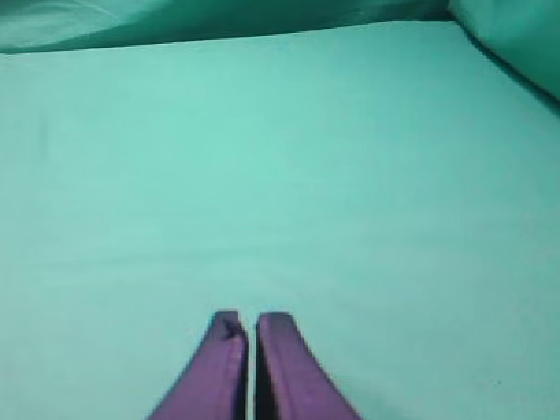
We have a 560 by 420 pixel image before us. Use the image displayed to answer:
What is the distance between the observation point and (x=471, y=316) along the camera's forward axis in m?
0.347

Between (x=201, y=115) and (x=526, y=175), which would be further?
(x=201, y=115)

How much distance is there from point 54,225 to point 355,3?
420 mm

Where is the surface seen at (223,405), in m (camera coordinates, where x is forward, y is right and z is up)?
(0.085, -0.007, -0.024)

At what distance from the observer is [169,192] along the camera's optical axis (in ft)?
1.501

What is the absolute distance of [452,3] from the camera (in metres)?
0.686

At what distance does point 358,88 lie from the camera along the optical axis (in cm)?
57.0

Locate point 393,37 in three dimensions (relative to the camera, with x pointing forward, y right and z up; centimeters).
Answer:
(65.4, 11.2, 16.9)

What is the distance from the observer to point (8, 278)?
1.289 ft

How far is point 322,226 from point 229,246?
0.059 m

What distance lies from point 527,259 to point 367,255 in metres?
0.086

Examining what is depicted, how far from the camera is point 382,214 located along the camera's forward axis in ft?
1.384

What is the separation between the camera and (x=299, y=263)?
0.388m

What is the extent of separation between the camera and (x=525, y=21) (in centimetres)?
53.9

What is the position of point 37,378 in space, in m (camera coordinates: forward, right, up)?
(0.331, -0.118, -0.082)

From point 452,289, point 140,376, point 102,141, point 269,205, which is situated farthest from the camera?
point 102,141

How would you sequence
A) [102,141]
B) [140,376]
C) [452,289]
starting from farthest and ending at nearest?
[102,141] → [452,289] → [140,376]

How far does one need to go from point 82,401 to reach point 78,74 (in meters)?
0.399

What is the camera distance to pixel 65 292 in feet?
1.247

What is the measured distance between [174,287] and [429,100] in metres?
0.276

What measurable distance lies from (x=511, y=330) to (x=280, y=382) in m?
0.274

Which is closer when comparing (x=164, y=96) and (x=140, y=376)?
(x=140, y=376)

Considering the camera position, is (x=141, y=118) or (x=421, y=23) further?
(x=421, y=23)
